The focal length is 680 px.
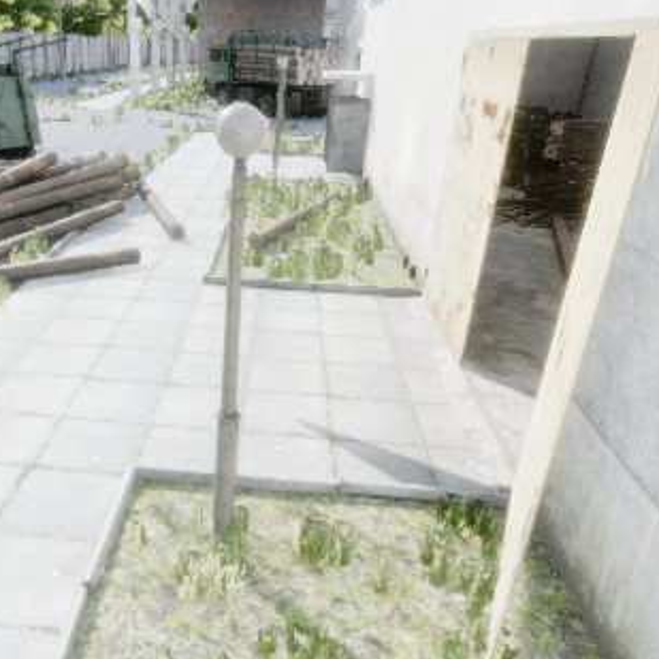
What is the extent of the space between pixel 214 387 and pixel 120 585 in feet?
11.6

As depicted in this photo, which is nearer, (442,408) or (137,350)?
(442,408)

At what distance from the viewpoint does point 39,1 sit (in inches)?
2702

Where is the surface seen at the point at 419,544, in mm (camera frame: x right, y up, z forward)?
(743, -1879, 5958)

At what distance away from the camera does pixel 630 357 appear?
5.19 meters

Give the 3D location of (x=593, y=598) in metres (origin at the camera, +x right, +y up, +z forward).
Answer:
(1.92, -2.01, 5.27)

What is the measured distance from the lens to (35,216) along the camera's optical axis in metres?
14.2

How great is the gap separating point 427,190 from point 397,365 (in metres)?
4.35

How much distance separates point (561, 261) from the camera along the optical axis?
14.4 meters

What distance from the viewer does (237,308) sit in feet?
15.4

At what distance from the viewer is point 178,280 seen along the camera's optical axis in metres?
12.0

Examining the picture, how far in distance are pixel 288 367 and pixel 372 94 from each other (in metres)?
15.4

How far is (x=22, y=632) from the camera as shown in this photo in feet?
14.5

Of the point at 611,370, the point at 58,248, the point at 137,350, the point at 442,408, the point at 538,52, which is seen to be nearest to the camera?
the point at 611,370

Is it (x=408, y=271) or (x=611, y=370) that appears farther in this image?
(x=408, y=271)

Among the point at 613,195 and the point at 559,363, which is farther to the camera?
the point at 559,363

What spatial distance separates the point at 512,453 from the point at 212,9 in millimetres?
60479

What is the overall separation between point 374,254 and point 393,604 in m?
9.14

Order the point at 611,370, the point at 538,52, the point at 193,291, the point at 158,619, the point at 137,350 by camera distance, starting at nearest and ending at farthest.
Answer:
the point at 158,619 < the point at 611,370 < the point at 137,350 < the point at 193,291 < the point at 538,52

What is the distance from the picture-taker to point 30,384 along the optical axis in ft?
25.6

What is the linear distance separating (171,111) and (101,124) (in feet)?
27.1

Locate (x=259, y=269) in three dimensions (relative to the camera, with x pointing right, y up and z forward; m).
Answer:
(-1.40, 1.09, 12.96)

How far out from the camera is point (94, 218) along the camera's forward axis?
14.5m
